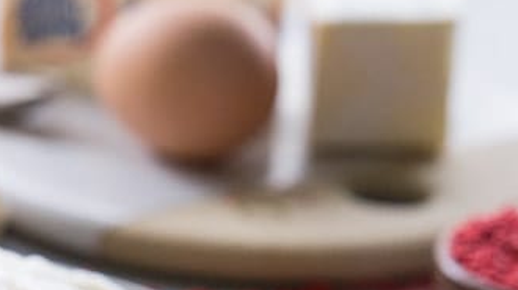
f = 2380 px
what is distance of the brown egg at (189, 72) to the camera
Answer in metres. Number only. 0.611
